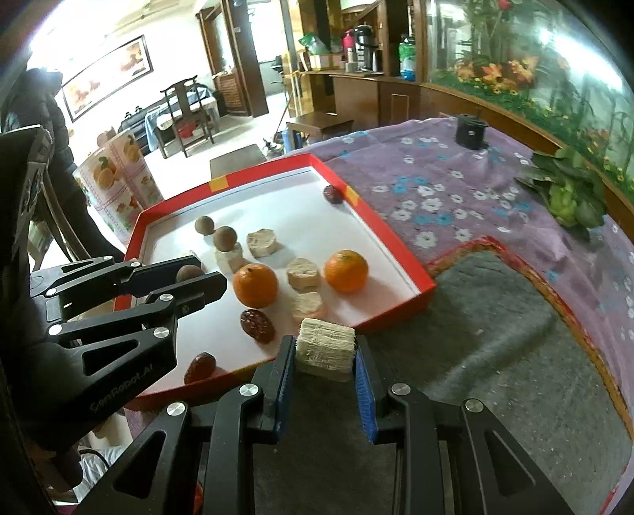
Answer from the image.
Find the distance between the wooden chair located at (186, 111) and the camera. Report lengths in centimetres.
Roughly 200.5 cm.
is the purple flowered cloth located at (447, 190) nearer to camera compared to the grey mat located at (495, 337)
no
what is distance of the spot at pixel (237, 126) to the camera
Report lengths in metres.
I'd estimate 2.819 m.
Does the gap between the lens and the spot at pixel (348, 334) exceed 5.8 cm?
yes
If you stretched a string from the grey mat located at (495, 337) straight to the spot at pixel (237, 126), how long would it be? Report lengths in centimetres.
It's about 371.9 cm.
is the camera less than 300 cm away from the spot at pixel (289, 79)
yes
